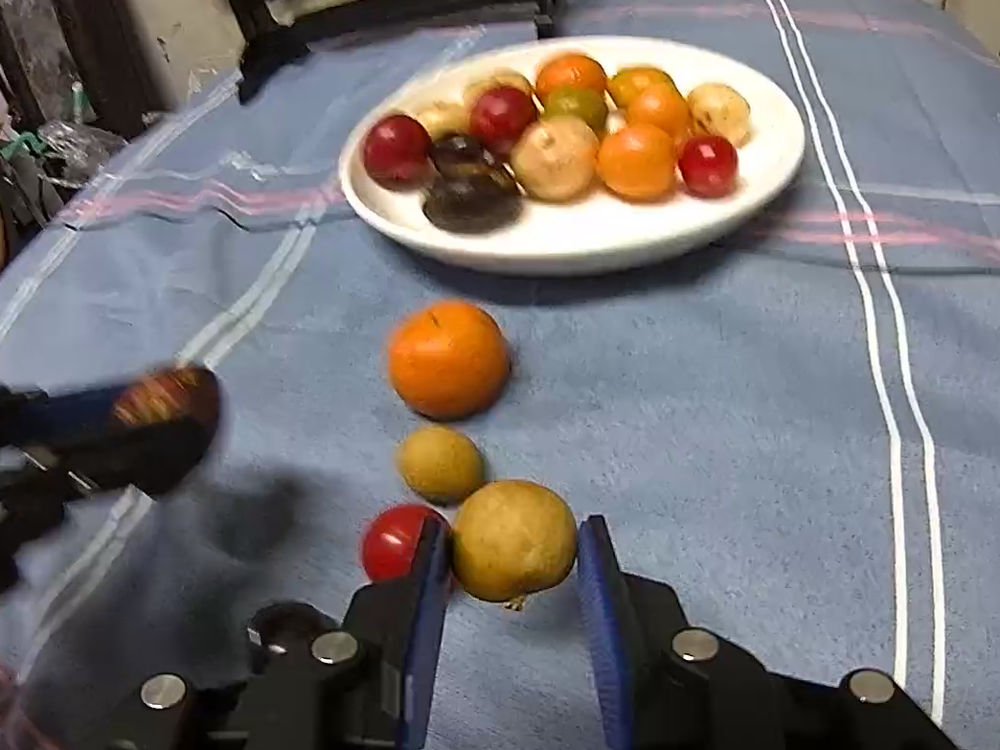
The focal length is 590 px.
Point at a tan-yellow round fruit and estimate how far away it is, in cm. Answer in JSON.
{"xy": [511, 536], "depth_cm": 11.3}
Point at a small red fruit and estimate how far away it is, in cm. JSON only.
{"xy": [501, 117], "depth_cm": 29.7}
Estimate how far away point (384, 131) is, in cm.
29.4
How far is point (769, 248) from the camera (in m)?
0.24
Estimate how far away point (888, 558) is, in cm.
15.0
